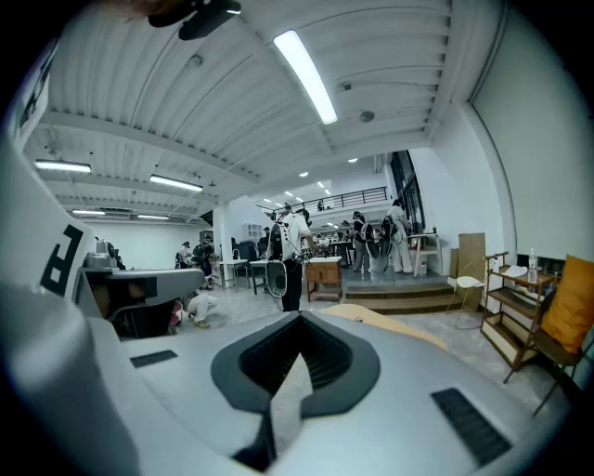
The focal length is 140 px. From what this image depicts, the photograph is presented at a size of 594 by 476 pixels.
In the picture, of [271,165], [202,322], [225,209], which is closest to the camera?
[202,322]

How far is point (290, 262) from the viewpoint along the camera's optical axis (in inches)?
64.91

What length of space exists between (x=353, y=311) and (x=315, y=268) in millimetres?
1323

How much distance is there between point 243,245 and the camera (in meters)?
3.98

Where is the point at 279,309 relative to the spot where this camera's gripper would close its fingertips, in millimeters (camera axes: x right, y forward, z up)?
(-332, 2131, -1088)

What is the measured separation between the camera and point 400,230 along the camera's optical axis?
2.45 metres

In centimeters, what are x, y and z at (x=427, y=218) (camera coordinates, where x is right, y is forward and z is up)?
(301.0, 261.0, 56.4)

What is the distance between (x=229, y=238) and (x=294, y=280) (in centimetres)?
319.6

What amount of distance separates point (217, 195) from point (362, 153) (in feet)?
13.35

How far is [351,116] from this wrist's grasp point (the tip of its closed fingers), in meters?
2.57

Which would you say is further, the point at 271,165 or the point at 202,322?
the point at 271,165

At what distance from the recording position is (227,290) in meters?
3.42

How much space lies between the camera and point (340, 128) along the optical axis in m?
1.89

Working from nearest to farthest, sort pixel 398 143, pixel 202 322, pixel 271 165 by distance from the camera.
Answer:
pixel 202 322
pixel 398 143
pixel 271 165

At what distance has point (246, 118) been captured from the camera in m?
1.51

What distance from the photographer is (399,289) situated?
1912 millimetres

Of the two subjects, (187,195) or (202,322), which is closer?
(202,322)

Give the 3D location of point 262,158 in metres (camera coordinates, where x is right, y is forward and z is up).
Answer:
(-0.763, 2.552, 1.693)

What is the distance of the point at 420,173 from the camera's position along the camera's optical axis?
247.8 centimetres

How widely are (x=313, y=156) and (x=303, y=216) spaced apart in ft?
5.28

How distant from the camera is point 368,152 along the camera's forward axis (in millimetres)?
2172

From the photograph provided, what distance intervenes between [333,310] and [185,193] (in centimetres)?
433.3

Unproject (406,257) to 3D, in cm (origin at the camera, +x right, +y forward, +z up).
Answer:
(215.8, 244.3, -32.6)

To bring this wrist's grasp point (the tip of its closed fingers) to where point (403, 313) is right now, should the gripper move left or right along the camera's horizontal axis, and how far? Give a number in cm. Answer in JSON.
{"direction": "right", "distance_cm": 138.3}

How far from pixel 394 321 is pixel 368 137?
2.84m

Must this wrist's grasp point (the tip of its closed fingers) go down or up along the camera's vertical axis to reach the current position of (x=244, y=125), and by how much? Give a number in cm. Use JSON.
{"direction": "up", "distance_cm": 176.1}

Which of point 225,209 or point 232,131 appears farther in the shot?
point 225,209
